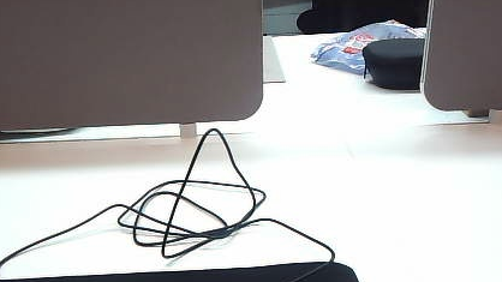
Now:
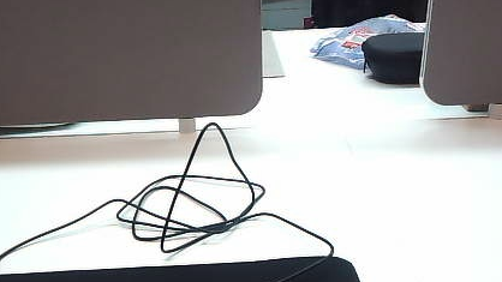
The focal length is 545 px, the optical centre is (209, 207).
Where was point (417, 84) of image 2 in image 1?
[417, 90]
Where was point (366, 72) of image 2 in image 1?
[367, 78]
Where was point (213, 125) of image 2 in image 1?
[214, 130]
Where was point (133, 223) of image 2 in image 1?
[134, 228]
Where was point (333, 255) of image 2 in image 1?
[334, 260]
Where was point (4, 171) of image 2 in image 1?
[5, 175]
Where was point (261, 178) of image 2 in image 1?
[261, 183]
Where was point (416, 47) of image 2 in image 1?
[416, 53]
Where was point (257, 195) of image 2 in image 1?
[258, 200]
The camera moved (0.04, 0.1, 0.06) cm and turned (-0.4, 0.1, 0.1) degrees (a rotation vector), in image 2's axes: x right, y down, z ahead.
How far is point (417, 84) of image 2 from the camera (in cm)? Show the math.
Same point in image 1: (417, 90)
Lens distortion: small
With the camera's turn undone = (417, 90) rotated by (0.4, -0.1, -0.1) degrees = (416, 86)
Disparity in y = 86 - 84 = 2 px, too small to triangulate
Depth by eye ~ 86.9 cm
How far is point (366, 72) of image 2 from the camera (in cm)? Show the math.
Same point in image 1: (367, 78)
Lens distortion: small
With the camera's turn undone = (367, 78) rotated by (0.4, -0.1, -0.1) degrees = (366, 74)
Disparity in y = 74 - 72 = 2 px, too small to triangulate
Depth by eye ~ 96.0 cm
